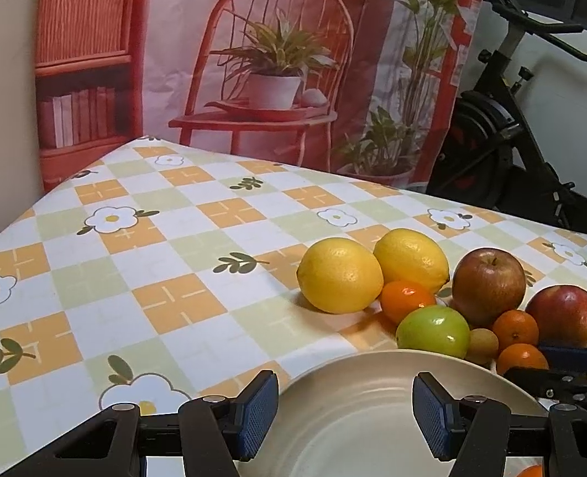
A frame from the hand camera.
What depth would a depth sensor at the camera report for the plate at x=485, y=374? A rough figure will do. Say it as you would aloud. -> Twenty-three centimetres
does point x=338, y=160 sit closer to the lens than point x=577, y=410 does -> No
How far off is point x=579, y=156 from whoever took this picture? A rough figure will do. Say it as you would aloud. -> One hundred twenty-six centimetres
